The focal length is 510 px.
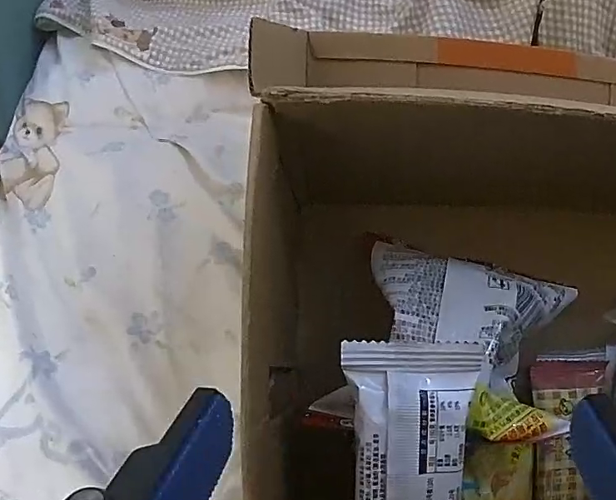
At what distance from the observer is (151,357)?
277 millimetres

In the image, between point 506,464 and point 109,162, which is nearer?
point 506,464

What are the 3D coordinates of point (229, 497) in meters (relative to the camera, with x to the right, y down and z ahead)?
(-0.041, 0.116, 0.222)

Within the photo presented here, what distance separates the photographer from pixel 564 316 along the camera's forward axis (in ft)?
0.745

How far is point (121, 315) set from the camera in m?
0.293

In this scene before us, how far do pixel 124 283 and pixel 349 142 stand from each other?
19.1 cm

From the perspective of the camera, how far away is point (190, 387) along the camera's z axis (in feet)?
0.868

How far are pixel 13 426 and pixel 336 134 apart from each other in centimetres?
24.5

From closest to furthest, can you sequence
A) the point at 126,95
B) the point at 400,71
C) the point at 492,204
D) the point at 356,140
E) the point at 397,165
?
the point at 356,140 < the point at 397,165 < the point at 492,204 < the point at 400,71 < the point at 126,95

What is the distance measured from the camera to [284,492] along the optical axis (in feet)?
0.568

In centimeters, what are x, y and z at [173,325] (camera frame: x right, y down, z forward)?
(-7.9, 4.3, 28.8)

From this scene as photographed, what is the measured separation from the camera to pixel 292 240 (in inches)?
8.91

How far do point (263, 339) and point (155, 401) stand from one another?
138 millimetres

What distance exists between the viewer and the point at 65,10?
0.482 m

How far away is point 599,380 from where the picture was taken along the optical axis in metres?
0.197

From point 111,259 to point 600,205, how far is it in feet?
0.958

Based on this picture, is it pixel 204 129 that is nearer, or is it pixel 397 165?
pixel 397 165

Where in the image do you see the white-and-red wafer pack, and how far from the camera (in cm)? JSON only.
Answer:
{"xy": [410, 470], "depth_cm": 14.7}
